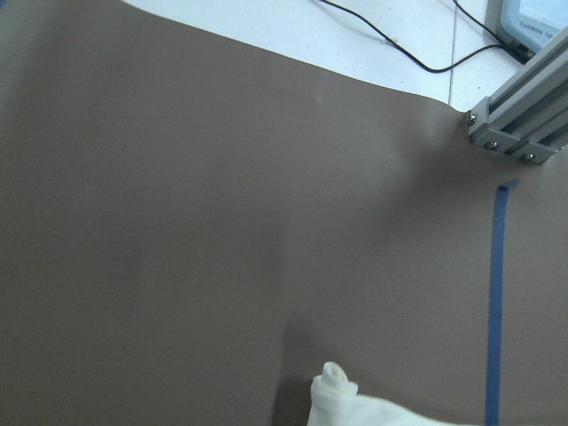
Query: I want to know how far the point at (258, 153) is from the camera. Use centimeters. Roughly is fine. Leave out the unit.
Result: 29
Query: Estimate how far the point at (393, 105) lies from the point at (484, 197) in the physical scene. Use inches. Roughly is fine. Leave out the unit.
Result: 4
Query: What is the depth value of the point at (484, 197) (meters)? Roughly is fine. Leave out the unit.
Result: 0.32
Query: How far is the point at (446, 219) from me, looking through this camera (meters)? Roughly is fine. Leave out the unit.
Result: 0.31
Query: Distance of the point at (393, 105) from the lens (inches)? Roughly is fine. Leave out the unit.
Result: 13
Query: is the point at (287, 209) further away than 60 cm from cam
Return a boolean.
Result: false
